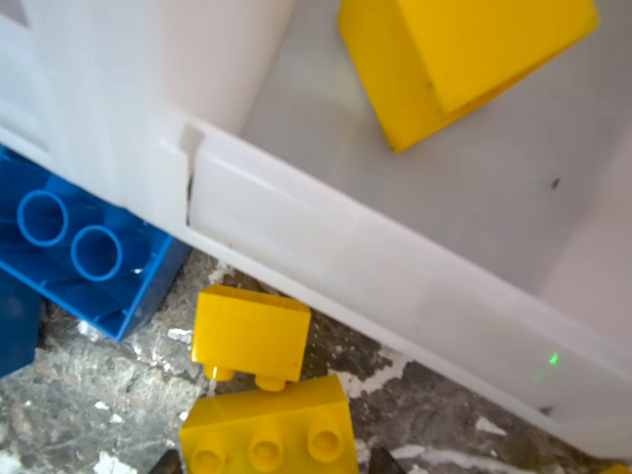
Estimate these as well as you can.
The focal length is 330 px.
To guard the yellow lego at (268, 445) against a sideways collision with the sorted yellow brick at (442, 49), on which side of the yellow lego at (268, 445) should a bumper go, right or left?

right

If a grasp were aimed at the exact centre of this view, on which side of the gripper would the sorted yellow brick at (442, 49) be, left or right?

right

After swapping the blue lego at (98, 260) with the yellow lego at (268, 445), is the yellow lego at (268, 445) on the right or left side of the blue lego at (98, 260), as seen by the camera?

left

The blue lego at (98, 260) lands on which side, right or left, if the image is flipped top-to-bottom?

left

